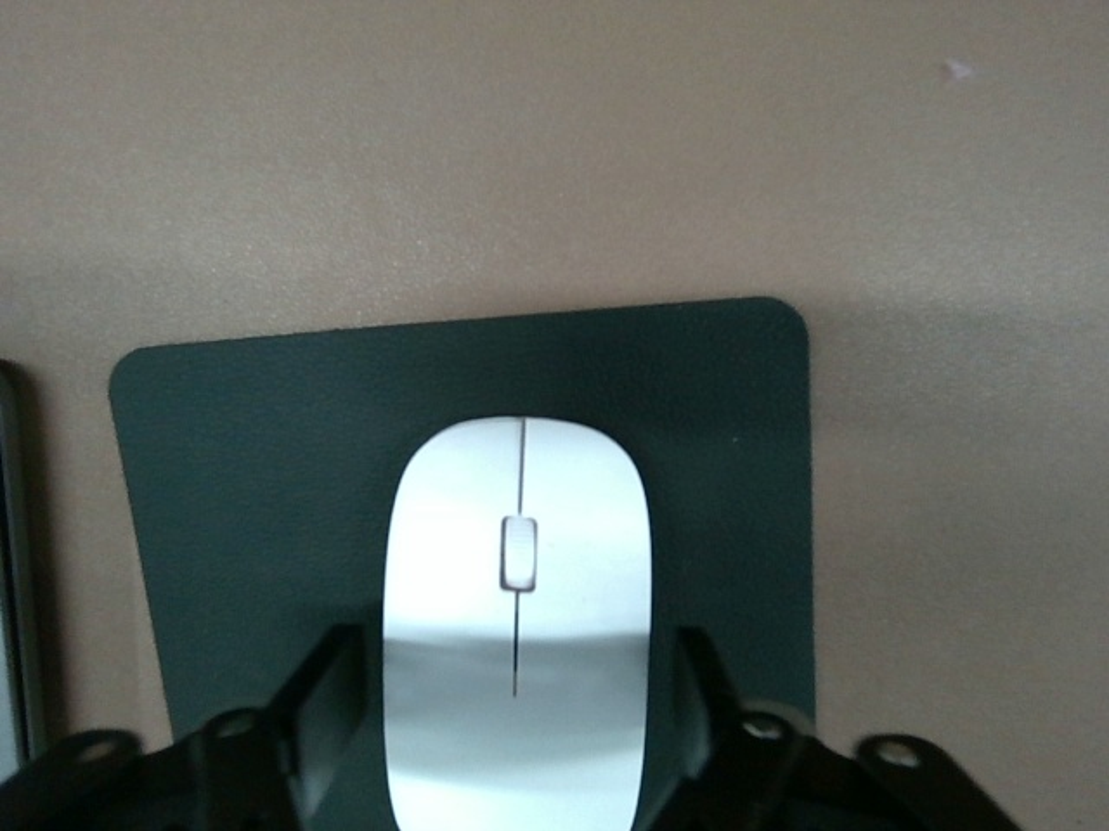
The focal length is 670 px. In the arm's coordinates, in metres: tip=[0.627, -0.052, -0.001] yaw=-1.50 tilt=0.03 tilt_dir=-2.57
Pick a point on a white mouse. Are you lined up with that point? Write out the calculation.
White mouse: at (515, 587)
Where the gripper would land: (517, 676)
Gap right in the image ≈ 0.001 m
Gap up in the image ≈ 0.029 m
Image right, in the arm's axes = (cos(yaw), sin(yaw)) = (cos(-1.50), sin(-1.50)) = (0.071, -0.997)
Image up, in the arm's axes = (-sin(yaw), cos(yaw)) = (0.997, 0.071)
Move = gap right × image right + gap up × image up = 0.001 × (0.071, -0.997) + 0.029 × (0.997, 0.071) = (0.029, 0.001) m
Target = tip + move = (0.627, -0.052) + (0.029, 0.001) = (0.656, -0.051) m
Length of the move = √(0.029² + 0.001²) = 0.029 m
Lined up (within 0.02 m)? 0.029 ≥ 0.02, so no
